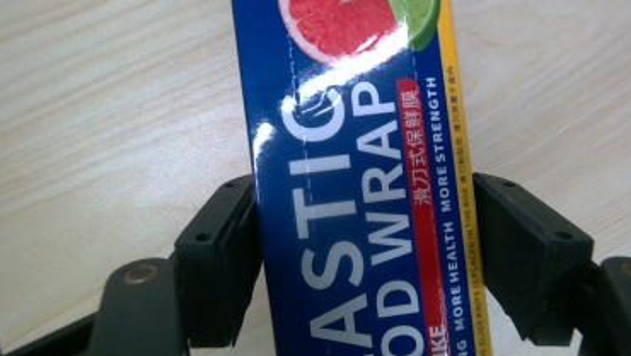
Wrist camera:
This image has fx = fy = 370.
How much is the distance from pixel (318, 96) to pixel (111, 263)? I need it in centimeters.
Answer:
~10.0 centimeters
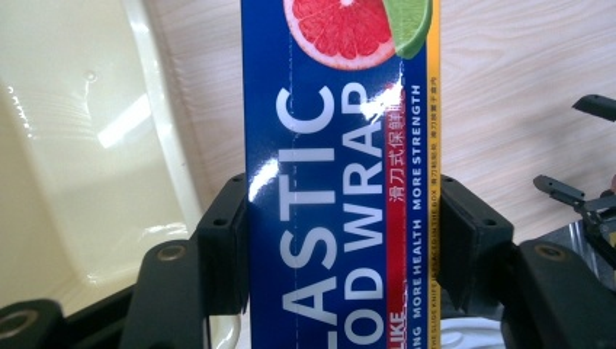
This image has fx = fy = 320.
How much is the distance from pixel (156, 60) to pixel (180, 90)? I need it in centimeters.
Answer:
~14.0 centimeters
